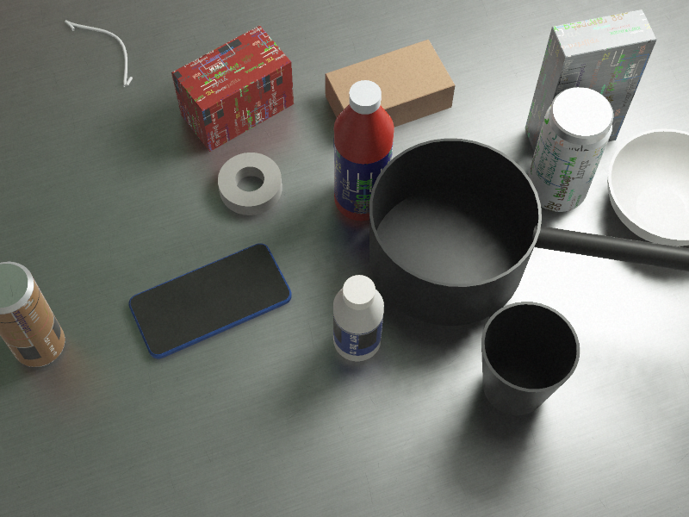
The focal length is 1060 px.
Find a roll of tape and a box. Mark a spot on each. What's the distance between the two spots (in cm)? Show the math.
Roll of tape: at (250, 198), depth ≈ 114.2 cm
Box: at (593, 65), depth ≈ 106.0 cm
Gap in the image plane ≈ 37.2 cm
Depth gap = 114.2 − 106.0 = 8.2 cm
Total distance = √(gap in the image plane² + depth gap²) = √(37.2² + 8.2²) = 38.1 cm
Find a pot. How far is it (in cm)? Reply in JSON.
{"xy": [471, 233], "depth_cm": 114.1}
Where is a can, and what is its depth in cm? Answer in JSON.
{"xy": [27, 318], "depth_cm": 98.0}
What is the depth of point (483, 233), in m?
1.141
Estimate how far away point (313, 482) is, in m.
1.017
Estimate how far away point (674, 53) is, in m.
1.262
